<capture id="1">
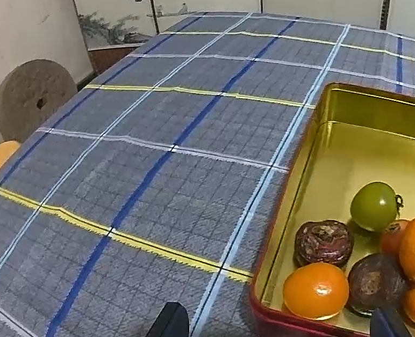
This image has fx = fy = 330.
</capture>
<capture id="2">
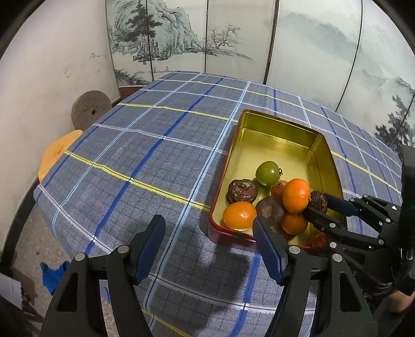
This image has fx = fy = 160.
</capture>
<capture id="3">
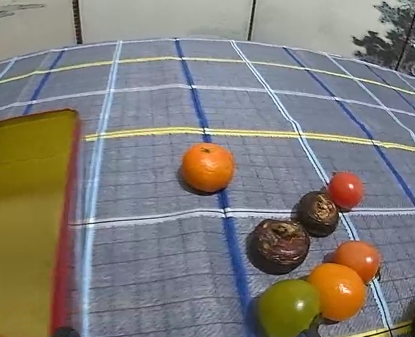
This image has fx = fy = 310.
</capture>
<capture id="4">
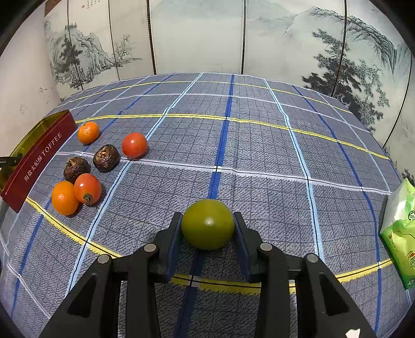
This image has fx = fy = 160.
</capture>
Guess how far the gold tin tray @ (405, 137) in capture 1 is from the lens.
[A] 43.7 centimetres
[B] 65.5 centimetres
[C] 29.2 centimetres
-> [C]
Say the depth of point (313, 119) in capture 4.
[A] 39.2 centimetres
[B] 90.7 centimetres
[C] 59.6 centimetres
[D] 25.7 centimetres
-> [D]
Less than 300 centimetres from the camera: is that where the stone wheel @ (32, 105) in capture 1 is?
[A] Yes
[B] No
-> [A]
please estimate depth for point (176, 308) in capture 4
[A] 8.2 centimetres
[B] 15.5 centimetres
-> [A]
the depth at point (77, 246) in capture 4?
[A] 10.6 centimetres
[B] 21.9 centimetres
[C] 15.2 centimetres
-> [A]
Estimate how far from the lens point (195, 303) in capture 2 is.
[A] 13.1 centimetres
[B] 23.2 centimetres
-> [A]
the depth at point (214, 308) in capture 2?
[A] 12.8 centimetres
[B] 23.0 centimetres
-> [A]
